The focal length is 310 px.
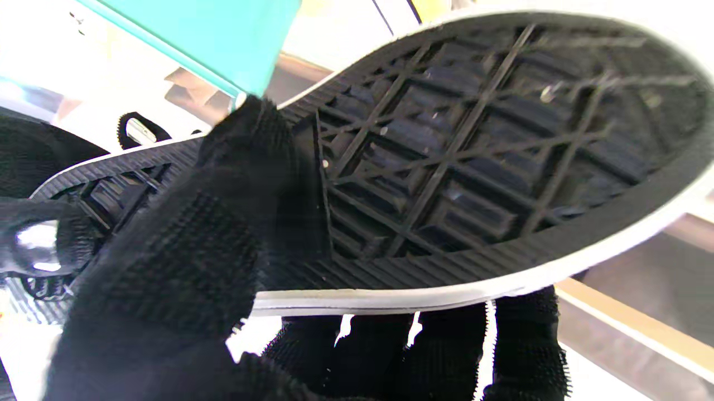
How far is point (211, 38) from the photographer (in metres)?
0.310

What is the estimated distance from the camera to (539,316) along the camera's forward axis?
0.334ft

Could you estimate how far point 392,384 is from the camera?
0.098 meters

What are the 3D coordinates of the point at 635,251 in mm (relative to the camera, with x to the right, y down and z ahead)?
(356, 48, 374)

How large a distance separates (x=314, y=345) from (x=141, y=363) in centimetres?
6.4

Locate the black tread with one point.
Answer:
[473, 166]

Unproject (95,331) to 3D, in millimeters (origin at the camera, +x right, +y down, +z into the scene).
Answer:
(-37, 17, 44)

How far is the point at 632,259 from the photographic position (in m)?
0.374

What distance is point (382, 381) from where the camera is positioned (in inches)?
3.85

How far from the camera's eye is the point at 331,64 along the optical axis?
62.3 centimetres

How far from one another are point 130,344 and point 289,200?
43mm

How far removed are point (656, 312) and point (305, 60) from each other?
0.715m

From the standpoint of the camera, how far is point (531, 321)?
10.2cm

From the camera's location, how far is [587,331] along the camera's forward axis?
0.380 metres
